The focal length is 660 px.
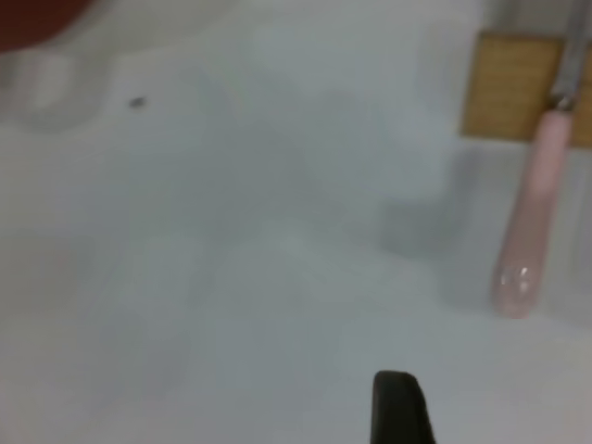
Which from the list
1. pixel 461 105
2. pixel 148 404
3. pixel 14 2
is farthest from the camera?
pixel 148 404

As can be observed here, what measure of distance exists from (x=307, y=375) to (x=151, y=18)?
15.8cm

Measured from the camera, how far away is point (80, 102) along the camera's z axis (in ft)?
0.910

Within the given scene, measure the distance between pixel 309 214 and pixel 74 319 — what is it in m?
0.122

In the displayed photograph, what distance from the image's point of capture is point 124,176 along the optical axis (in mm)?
279

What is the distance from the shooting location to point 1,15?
0.212 metres

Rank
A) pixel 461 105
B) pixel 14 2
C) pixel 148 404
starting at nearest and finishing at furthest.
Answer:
pixel 14 2 → pixel 461 105 → pixel 148 404

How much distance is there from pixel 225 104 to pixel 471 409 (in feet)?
0.506

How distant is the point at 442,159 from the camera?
24.5 centimetres

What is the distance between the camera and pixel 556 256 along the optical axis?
24.1 centimetres

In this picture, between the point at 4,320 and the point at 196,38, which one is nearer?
the point at 196,38

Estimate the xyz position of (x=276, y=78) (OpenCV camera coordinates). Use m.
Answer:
(-0.008, -0.055, 0.255)

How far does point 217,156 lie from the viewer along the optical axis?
26.7cm

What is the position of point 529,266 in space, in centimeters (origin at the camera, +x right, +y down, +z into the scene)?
(6.9, 1.3, 19.8)

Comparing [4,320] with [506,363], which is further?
[4,320]

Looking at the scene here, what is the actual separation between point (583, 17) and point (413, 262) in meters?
0.100

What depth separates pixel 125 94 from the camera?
0.272 meters

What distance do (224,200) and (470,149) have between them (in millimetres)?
98

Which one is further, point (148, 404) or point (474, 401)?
point (148, 404)

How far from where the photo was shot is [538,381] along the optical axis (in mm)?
252

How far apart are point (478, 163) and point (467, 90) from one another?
0.038 meters

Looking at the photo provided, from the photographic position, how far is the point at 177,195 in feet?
0.900

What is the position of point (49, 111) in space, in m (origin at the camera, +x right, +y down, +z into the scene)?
(-0.105, -0.047, 0.282)
